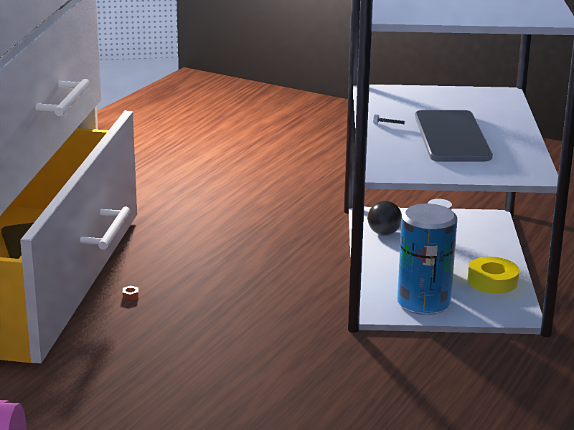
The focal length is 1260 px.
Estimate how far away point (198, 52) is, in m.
2.351
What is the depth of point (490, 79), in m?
2.083
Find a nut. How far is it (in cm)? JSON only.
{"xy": [130, 293], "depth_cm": 156.0}
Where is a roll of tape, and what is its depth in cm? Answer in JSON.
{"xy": [493, 274], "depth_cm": 158.0}
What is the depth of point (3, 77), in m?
1.346
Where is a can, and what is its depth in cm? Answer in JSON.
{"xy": [427, 259], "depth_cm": 148.8}
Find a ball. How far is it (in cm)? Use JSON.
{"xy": [384, 218], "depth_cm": 169.1}
